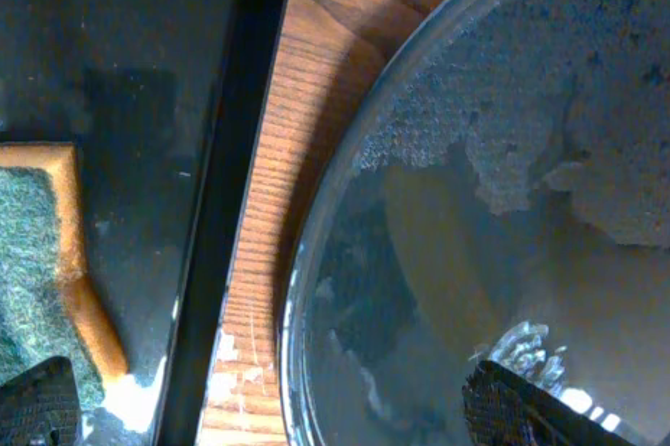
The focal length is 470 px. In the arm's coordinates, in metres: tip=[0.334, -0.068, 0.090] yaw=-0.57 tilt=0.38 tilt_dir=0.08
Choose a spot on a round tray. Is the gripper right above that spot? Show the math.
Round tray: at (517, 231)
Going straight down, the gripper lands at: (194, 250)
Error right in the image: about 0.155 m
Error up in the image: about -0.001 m
Image right, in the arm's axes = (cos(yaw), sin(yaw)) = (cos(-0.57), sin(-0.57)) = (0.842, -0.540)
Image up, in the arm's axes = (-sin(yaw), cos(yaw)) = (0.540, 0.842)
Move = error right * image right + error up * image up = 0.155 * (0.842, -0.540) + (-0.001) * (0.540, 0.842) = (0.130, -0.085) m
Target = tip + move = (0.334, -0.068) + (0.130, -0.085) = (0.464, -0.153) m
Length of the move = sqrt(0.130^2 + (-0.085)^2) = 0.155 m
Lined up (within 0.02 m)? 0.155 >= 0.02, so no
